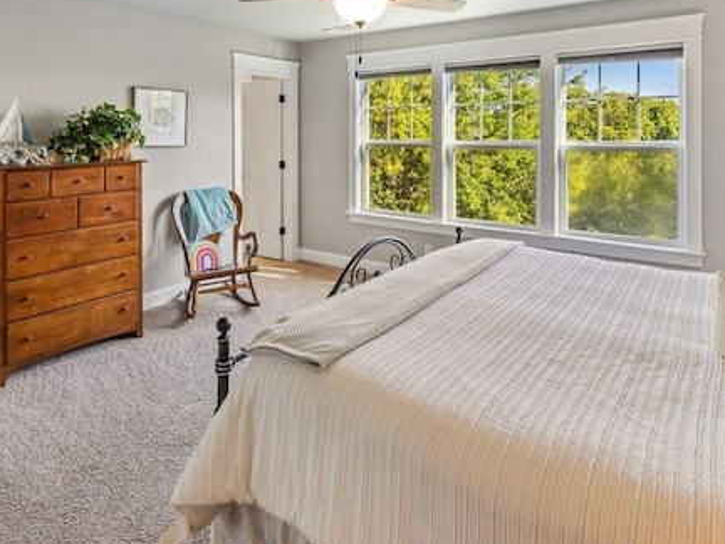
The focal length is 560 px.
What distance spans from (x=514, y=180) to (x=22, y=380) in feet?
12.7

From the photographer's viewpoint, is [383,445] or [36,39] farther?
[36,39]

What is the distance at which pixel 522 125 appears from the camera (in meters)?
4.64

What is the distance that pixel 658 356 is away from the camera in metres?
1.62

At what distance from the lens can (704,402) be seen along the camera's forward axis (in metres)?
1.34

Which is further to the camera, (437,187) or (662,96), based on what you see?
(437,187)

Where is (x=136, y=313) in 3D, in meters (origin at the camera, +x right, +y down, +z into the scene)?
(-1.60, 0.28, 4.00)

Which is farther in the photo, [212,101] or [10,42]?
[212,101]

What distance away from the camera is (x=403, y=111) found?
5.39 m

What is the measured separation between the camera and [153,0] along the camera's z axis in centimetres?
403

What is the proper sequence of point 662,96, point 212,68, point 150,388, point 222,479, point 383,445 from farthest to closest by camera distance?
point 212,68 → point 662,96 → point 150,388 → point 222,479 → point 383,445

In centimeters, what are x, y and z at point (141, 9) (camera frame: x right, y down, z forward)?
(-173, -207, 428)

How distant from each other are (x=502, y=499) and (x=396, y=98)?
4805 mm

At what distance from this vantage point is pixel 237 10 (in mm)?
4347

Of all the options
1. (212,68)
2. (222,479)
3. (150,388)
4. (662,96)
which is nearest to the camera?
(222,479)

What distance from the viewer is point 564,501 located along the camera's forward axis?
106 centimetres

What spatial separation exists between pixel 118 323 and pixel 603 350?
3279 mm

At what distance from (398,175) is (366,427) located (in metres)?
4.40

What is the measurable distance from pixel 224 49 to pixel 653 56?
3.60m

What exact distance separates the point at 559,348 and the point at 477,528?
2.29 ft

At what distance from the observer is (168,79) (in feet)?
15.2

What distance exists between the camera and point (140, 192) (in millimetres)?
3912

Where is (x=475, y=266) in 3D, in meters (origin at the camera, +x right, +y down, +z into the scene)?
(0.52, -0.03, 2.54)
